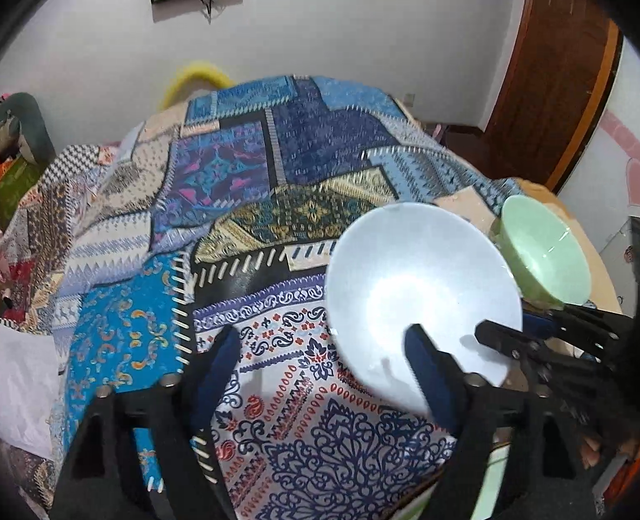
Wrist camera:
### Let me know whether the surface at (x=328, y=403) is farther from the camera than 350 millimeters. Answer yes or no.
no

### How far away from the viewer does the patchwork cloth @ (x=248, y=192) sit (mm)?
Somewhere near 357 millimeters.

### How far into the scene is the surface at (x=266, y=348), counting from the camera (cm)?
Maybe 16.4 centimeters.

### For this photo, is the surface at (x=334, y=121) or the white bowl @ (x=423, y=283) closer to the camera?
Closer: the white bowl @ (x=423, y=283)

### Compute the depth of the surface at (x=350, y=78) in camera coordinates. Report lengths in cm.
Estimated at 117.4 centimeters.

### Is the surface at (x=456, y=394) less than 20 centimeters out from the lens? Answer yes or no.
yes

